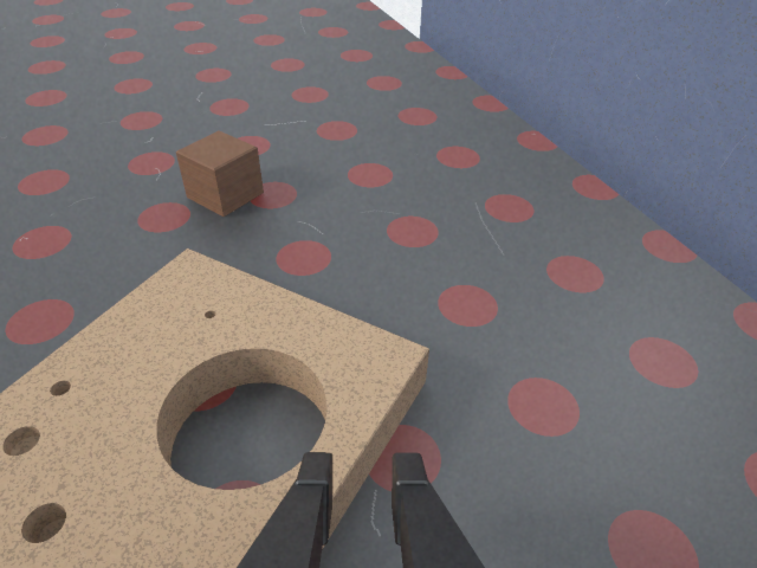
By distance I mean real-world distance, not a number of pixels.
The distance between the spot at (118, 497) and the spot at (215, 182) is 0.16 m.
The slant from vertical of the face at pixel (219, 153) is 90 degrees.
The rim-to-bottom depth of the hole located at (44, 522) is 0.01 m.
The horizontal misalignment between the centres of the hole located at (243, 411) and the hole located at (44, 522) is 0.06 m.
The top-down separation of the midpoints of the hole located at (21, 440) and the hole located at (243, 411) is 0.07 m.
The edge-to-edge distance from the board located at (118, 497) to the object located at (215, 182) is 0.05 m.
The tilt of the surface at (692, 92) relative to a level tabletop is 90 degrees.
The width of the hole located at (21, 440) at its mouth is 0.01 m.
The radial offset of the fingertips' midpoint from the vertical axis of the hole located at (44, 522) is 0.09 m.
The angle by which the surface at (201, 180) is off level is 90 degrees.
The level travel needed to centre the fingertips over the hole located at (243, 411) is 0.05 m.
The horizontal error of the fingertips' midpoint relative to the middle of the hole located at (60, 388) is 0.11 m.
